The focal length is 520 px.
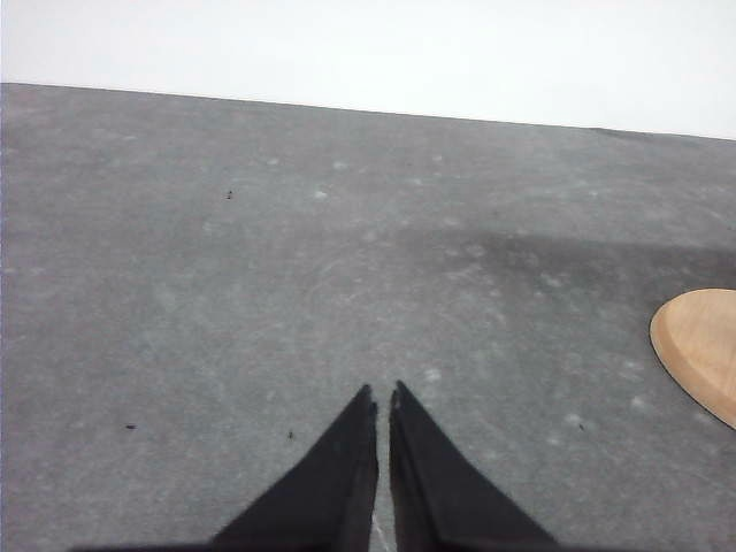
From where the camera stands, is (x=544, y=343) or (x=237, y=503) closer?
(x=237, y=503)

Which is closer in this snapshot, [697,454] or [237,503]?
[237,503]

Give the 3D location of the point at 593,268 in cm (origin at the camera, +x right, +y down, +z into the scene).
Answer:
(16.7, -0.5, 41.5)

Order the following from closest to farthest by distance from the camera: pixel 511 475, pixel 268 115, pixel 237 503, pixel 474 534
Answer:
pixel 474 534, pixel 237 503, pixel 511 475, pixel 268 115

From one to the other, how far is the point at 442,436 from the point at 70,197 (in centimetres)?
42.9

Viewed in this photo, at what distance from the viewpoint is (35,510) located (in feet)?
0.676

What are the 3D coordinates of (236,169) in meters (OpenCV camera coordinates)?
(-0.141, -0.102, 0.504)

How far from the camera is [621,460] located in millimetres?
257

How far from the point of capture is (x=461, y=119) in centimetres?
72.5

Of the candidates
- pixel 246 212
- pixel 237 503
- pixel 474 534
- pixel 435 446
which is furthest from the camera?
pixel 246 212

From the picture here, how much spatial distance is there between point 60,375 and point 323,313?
144 mm

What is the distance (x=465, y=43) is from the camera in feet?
2.205

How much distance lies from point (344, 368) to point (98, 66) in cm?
59.1

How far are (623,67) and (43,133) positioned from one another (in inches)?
27.50

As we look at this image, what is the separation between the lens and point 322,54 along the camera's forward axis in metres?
0.669

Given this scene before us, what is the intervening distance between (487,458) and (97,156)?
44.9 centimetres

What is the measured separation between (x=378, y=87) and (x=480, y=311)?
44.7 cm

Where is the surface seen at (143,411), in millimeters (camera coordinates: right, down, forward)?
(-115, 65, 252)

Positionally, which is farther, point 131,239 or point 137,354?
point 131,239

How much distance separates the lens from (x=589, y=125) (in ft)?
2.440

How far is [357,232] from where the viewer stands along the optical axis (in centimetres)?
42.4

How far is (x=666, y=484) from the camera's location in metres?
0.247

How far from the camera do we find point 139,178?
0.465 m
